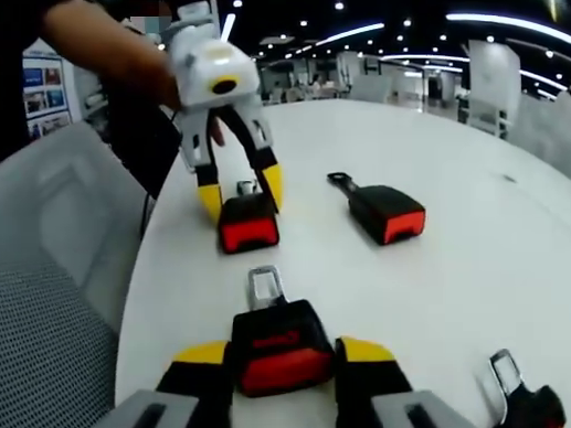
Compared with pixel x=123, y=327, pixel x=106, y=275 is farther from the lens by 6 cm.
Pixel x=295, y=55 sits 535 cm from the camera.
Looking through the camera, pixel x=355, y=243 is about 19 cm away.
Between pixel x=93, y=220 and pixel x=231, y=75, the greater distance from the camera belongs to pixel x=93, y=220.
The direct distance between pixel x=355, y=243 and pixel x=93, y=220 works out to 29 cm.
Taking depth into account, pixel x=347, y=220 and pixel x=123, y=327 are 22 cm apart.
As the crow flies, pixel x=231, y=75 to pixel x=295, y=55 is 672 cm.
